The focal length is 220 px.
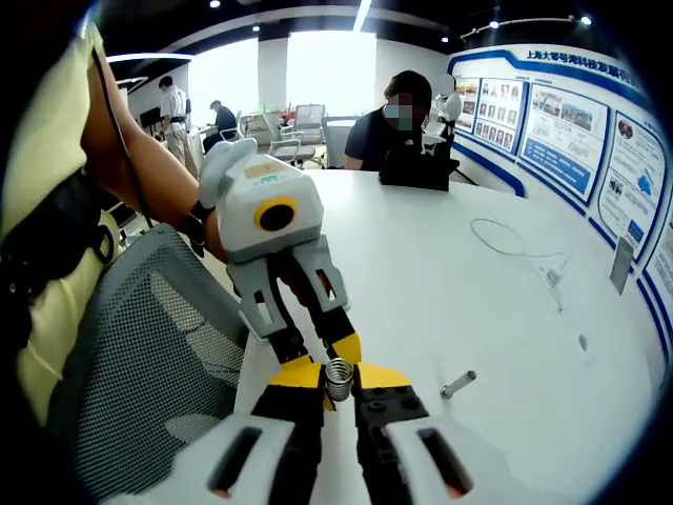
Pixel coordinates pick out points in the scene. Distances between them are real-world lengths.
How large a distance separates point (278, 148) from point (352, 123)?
1.426 metres

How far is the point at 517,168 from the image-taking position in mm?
1899

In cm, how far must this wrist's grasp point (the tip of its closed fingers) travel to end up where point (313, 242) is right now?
9.3

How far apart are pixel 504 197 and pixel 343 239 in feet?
2.437

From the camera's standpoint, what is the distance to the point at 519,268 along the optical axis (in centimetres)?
36.2

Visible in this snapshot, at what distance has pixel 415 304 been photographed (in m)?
0.296

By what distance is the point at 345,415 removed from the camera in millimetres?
183

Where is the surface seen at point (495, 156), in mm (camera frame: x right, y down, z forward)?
(2168, -1447, 2281)

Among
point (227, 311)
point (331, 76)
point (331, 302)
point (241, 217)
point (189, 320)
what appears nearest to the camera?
point (241, 217)

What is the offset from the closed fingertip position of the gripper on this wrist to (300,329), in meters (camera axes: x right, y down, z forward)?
(-0.053, 0.024, 0.135)

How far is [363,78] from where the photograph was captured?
3092mm

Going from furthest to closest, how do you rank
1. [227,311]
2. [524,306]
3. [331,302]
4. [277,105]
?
[277,105] > [524,306] > [227,311] > [331,302]

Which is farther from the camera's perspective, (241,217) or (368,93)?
(368,93)

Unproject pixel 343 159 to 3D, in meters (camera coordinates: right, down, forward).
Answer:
(0.016, -0.554, 1.135)

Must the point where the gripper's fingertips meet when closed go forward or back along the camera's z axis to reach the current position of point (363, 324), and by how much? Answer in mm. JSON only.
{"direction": "forward", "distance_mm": 144}

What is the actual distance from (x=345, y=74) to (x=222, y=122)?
7.765 feet

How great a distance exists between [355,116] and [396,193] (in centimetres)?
87.2

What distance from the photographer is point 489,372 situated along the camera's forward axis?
20.8 cm

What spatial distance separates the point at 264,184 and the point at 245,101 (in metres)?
4.751

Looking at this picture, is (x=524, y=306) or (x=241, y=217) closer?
(x=241, y=217)

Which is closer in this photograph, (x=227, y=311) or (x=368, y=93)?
(x=227, y=311)

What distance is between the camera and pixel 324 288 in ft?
0.533

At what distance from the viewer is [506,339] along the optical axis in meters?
0.243

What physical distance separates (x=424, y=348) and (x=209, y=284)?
0.262 m

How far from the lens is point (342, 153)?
112.4cm

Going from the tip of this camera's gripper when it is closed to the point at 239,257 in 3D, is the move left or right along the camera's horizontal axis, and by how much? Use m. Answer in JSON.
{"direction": "left", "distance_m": 0.075}

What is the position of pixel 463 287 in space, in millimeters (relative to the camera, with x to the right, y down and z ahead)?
(200, 45, 321)
